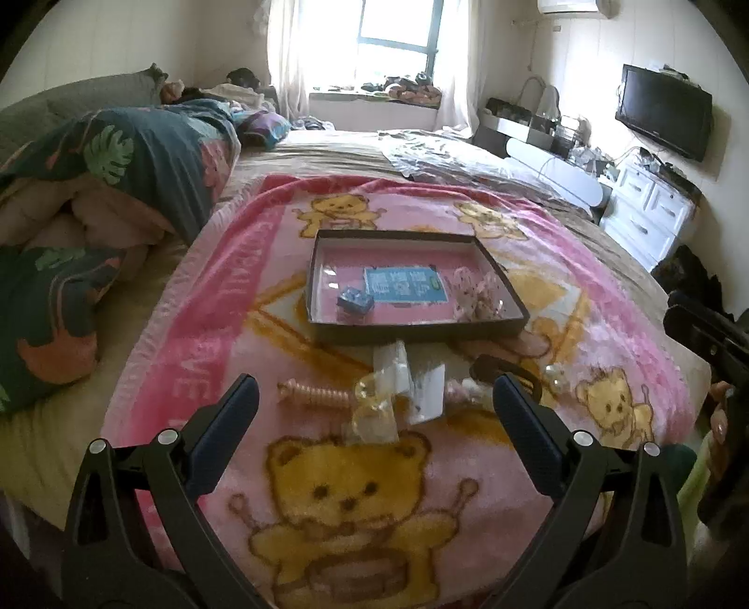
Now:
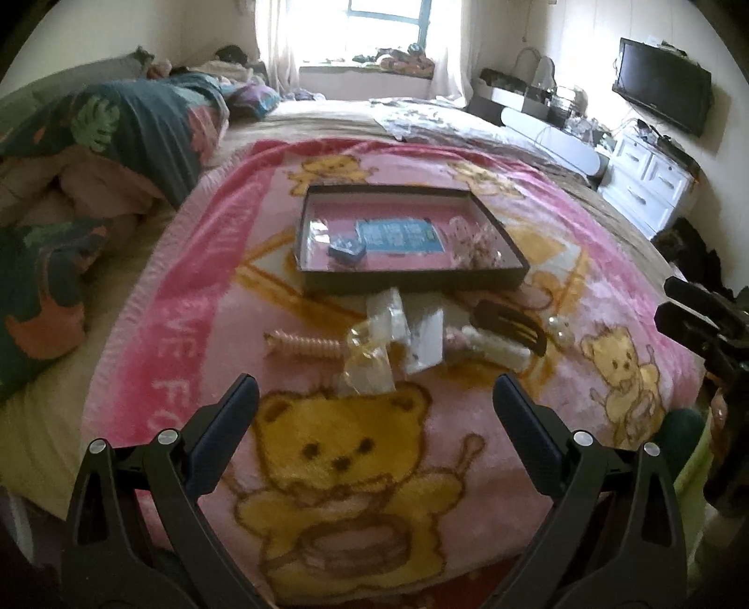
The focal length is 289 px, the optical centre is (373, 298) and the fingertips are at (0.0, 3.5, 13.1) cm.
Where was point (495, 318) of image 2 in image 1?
[493, 371]
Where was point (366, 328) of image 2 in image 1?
[372, 381]
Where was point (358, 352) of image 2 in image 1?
[365, 403]
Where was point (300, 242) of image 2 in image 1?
[310, 290]
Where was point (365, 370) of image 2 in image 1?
[372, 420]
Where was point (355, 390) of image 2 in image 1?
[361, 439]
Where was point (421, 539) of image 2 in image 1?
[418, 569]
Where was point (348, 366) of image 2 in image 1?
[356, 416]
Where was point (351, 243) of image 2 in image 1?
[360, 294]
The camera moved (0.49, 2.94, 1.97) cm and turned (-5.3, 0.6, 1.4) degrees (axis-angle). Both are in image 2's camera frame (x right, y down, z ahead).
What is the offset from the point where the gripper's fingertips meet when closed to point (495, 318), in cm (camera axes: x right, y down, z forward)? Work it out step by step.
In image 1: (493, 371)
Lens distortion: too large to triangulate
Depth by eye ≈ 26.9 cm
Right of the camera ≈ 12.1 cm
Down from the camera ≈ 2.0 cm
Offset = (right, down, depth) - fingertips = (12.1, 2.0, 26.9) - (0.0, 3.5, 13.1) = (12.1, -1.5, 13.8) cm
Is that point where the fingertips would close? no
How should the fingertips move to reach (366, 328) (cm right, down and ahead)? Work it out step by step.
In image 1: (372, 381)
Lens distortion: too large to triangulate
Depth by eye ≈ 27.4 cm
Right of the camera = (x - centre x) × depth / focal length = (366 - 373) × 27.4 / 289 = -0.7 cm
Down from the camera = (y - centre y) × depth / focal length = (328 - 298) × 27.4 / 289 = 2.8 cm
Offset = (right, down, depth) - fingertips = (-0.7, 2.8, 27.4) - (0.0, 3.5, 13.1) = (-0.7, -0.7, 14.3) cm
Is that point where the fingertips would close? no
